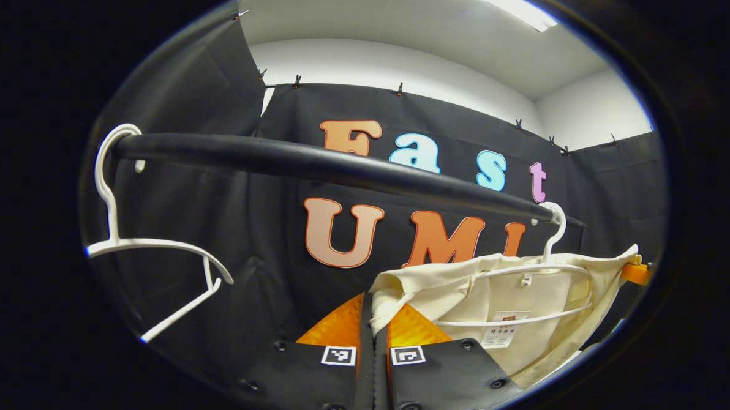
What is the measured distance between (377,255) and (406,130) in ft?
2.067

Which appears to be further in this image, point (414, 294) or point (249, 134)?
point (249, 134)

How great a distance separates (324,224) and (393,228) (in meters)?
0.270

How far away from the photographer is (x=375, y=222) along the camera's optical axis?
2.469 feet

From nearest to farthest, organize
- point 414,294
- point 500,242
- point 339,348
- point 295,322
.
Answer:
point 339,348 < point 414,294 < point 500,242 < point 295,322

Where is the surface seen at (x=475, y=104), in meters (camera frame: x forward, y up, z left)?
(0.890, 0.691, -0.656)

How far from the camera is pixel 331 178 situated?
0.309 feet

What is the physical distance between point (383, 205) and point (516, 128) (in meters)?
0.976

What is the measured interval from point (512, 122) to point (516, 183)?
20.29 inches

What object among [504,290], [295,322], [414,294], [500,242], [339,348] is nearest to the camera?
[339,348]

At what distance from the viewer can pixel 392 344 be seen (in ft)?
0.234

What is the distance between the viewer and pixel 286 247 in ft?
2.634

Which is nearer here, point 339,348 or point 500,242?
point 339,348

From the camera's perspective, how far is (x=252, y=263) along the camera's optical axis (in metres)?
0.719

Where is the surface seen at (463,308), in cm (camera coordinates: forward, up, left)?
(15.9, -12.5, -10.2)

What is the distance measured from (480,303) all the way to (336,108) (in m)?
0.970

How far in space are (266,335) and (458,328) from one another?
3.218 feet

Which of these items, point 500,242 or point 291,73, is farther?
point 291,73

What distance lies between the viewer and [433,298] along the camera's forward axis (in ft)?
0.470

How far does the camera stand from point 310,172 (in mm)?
89

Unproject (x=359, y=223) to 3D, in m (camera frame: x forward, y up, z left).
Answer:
(0.752, -0.082, 0.020)

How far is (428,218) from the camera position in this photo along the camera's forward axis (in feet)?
2.406

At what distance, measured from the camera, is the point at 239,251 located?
662 mm
